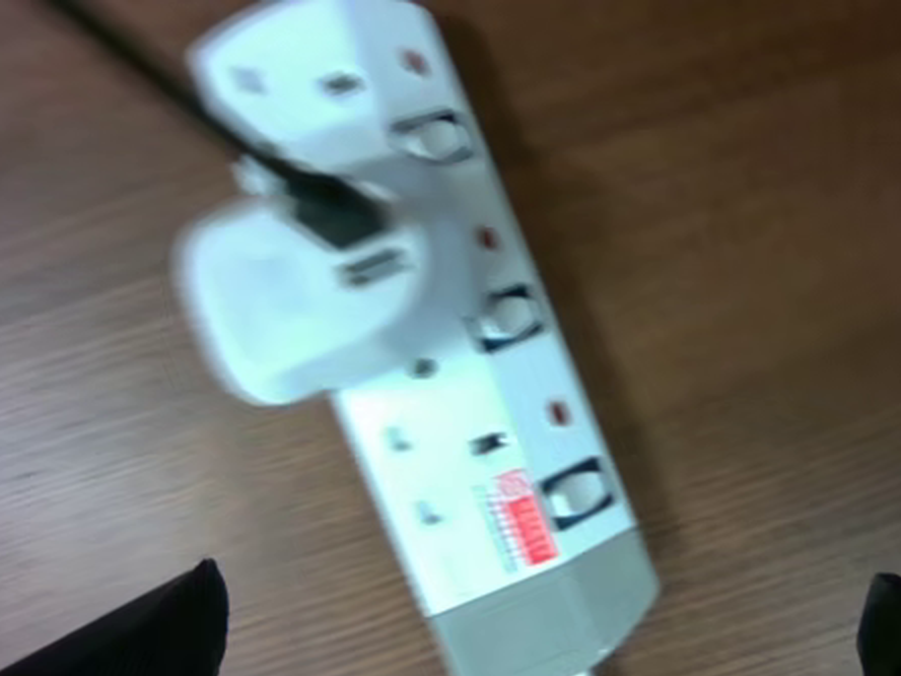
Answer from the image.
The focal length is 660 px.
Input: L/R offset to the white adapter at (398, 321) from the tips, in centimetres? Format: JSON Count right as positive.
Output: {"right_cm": -3.4}
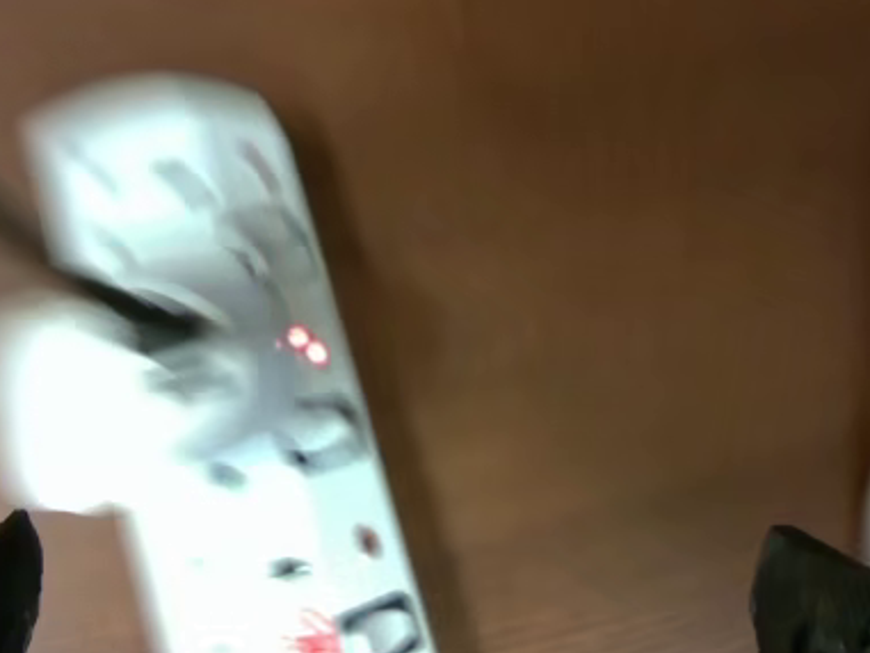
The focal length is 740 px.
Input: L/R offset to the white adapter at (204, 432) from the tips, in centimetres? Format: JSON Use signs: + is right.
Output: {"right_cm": -4.4}
